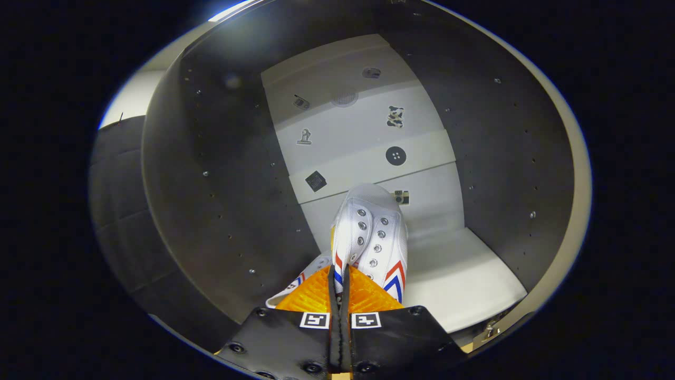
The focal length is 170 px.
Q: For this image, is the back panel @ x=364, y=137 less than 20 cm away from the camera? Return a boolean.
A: False
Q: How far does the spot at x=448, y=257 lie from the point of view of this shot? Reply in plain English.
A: The scene depth at the spot at x=448, y=257 is 24.2 cm.
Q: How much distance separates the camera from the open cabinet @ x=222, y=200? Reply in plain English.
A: From where the picture was taken, the open cabinet @ x=222, y=200 is about 18.7 cm away.
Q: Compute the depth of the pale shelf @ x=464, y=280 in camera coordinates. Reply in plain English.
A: The camera is separated from the pale shelf @ x=464, y=280 by 17.5 cm.
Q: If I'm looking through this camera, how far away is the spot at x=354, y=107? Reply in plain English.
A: From the lens, the spot at x=354, y=107 is about 30.6 cm away.
